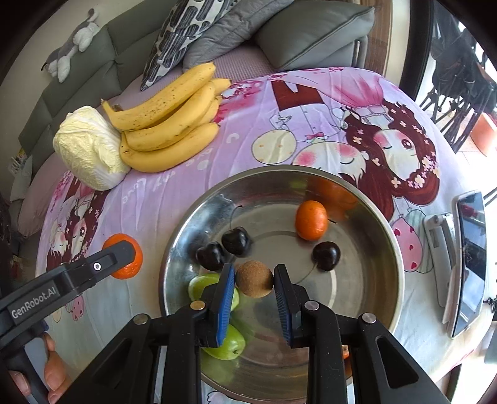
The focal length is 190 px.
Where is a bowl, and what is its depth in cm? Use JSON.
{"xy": [367, 205], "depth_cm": 15.5}
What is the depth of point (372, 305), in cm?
14.1
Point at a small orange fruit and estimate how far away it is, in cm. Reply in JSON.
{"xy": [312, 219], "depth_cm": 16.3}
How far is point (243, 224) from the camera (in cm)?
20.8
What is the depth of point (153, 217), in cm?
24.0
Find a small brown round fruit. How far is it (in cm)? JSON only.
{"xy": [254, 283], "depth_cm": 11.4}
